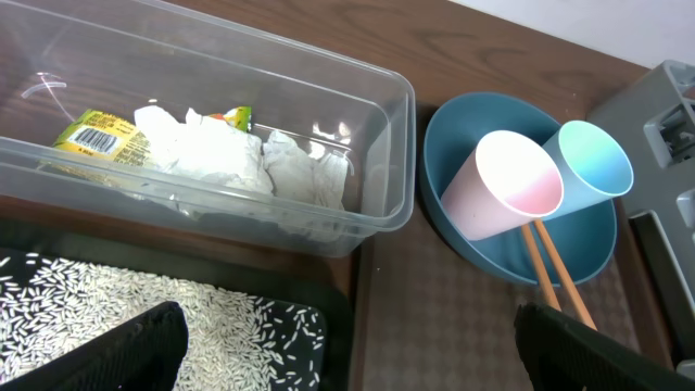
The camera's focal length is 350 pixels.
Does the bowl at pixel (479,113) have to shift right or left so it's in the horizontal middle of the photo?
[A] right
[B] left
B
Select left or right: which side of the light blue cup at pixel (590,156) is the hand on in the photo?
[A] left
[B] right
A
